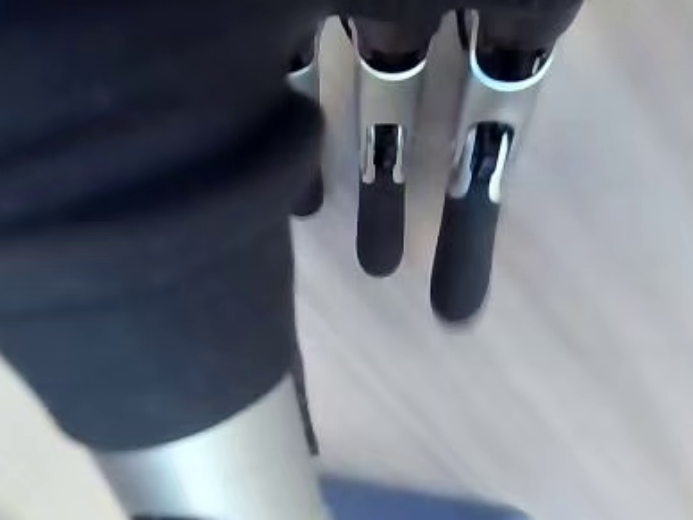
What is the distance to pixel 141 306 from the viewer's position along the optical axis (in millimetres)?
48

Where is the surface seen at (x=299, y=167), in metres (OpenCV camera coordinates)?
(-0.005, -0.009, 0.054)

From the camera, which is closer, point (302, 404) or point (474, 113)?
point (302, 404)

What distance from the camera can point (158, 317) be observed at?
4.9 cm

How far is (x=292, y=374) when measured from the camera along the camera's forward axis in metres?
0.065

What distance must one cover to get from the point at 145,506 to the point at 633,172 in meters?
0.106

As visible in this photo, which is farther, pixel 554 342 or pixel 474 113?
pixel 554 342

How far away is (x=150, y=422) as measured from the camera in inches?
2.13

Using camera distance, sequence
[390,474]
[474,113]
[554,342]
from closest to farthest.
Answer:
1. [474,113]
2. [554,342]
3. [390,474]

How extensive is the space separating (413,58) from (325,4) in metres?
0.072

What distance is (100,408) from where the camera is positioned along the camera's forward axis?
53 millimetres

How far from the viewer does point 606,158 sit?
4.48 inches

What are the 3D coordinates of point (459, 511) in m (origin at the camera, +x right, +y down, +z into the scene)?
(0.054, 0.120, 0.248)

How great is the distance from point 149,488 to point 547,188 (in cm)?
10.4

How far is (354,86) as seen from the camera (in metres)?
0.138

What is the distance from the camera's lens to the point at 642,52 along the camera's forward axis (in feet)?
0.333

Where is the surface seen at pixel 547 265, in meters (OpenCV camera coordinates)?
(0.049, 0.002, 0.137)

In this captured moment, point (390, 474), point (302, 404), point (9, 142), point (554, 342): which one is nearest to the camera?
point (9, 142)

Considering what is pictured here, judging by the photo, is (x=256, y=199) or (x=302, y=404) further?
(x=302, y=404)

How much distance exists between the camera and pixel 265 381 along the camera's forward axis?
0.194ft
